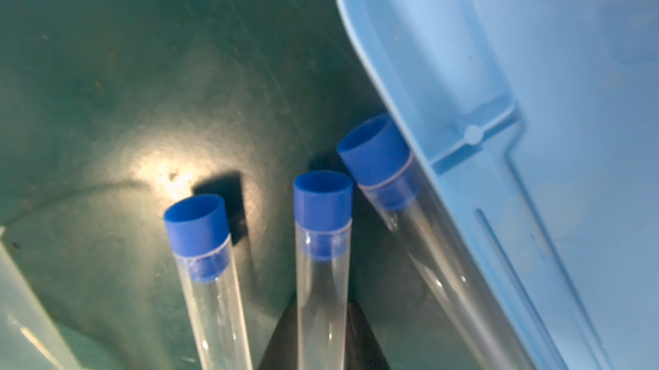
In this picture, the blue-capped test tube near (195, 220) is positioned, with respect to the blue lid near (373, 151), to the left.
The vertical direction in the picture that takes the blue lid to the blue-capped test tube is down.
